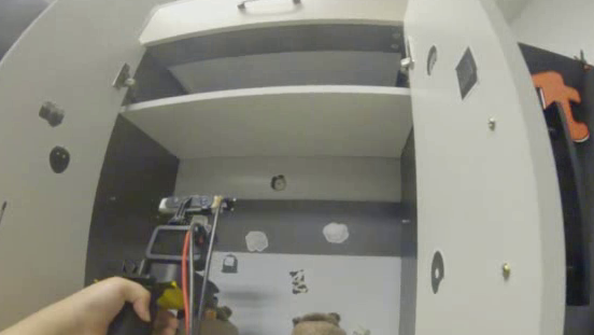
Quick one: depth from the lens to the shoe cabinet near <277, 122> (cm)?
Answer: 60.5cm or so.
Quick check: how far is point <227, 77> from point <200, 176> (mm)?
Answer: I'd say 256mm.
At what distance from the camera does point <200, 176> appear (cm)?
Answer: I'd say 75.7cm.
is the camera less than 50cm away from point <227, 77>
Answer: Nope
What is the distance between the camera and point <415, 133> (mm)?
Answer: Somewhere near 422mm.
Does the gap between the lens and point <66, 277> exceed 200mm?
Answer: Yep
